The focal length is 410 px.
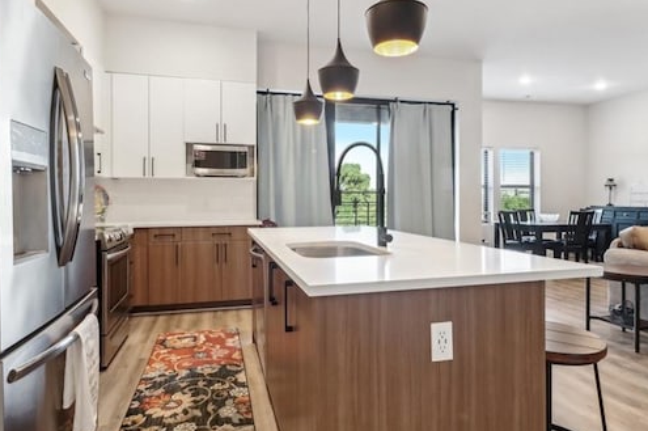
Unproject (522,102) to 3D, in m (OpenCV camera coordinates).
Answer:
(3.92, -2.22, 8.21)

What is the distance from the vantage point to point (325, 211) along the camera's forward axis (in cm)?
530

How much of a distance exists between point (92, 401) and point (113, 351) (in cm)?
152

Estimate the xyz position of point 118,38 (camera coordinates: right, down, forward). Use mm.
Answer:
(-2113, -1817, 4199)

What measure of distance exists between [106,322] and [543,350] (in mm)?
2654

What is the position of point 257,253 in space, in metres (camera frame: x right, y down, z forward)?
(-0.46, 0.26, 2.84)

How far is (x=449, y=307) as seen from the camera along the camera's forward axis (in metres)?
1.38

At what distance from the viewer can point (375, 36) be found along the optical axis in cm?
174

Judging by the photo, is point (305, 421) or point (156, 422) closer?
point (305, 421)

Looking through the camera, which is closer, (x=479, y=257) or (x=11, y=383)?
(x=11, y=383)

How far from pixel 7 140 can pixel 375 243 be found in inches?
65.8

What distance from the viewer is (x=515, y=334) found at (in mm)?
1449

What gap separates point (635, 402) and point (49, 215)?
9.96ft

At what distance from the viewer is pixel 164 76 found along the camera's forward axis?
4.28m

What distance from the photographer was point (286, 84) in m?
4.99

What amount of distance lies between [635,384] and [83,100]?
342 centimetres

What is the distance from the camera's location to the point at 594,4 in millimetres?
4081

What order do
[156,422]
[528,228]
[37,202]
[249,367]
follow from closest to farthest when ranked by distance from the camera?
[37,202]
[156,422]
[249,367]
[528,228]

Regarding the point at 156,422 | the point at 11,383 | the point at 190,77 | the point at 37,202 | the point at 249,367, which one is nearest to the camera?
the point at 11,383

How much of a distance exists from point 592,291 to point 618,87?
13.3 feet

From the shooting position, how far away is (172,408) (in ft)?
7.52

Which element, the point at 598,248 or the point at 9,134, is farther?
the point at 598,248

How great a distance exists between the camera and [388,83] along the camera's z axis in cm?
541
